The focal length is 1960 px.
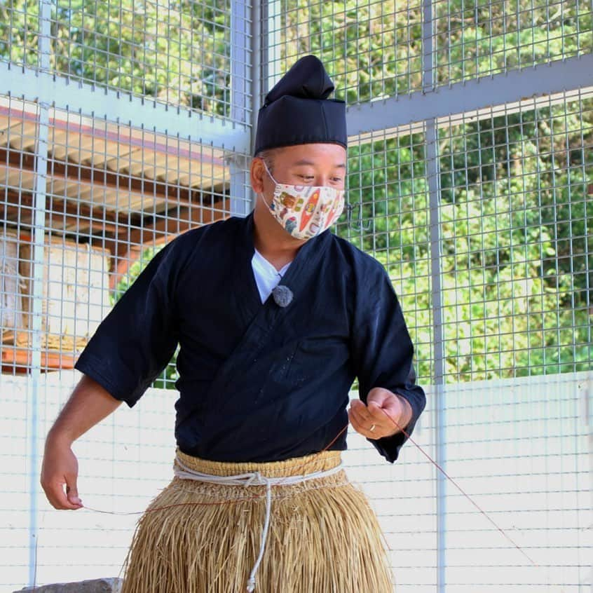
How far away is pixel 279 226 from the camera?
3963 millimetres

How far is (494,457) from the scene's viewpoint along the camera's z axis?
209 inches

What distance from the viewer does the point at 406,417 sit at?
3539 mm

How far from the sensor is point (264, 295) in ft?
12.8

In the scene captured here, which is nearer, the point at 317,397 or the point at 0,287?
the point at 317,397

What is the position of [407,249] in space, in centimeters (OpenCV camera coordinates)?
(100, -42, 1775)

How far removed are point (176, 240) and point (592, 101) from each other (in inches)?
492

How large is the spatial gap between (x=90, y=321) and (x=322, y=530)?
83.8 inches

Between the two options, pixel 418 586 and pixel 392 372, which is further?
pixel 418 586

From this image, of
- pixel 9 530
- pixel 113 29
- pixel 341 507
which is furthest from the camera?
pixel 113 29

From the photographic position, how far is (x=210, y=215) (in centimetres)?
714

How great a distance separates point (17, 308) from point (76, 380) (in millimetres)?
341

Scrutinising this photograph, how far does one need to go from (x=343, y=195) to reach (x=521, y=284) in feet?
48.4

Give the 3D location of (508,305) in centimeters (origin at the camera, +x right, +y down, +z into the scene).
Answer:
(173, 7, 1603)

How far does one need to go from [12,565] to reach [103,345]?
1.53 metres

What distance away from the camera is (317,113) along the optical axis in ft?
12.8

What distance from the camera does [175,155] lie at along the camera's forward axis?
242 inches

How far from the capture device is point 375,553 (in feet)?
12.1

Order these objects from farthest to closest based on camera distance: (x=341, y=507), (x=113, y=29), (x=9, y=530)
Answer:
1. (x=113, y=29)
2. (x=9, y=530)
3. (x=341, y=507)

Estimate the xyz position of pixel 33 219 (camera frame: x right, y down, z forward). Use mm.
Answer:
(-729, -215, 5457)

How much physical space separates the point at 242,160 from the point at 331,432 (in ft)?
8.77

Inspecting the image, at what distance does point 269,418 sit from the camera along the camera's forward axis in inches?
143

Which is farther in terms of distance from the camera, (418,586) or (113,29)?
(113,29)
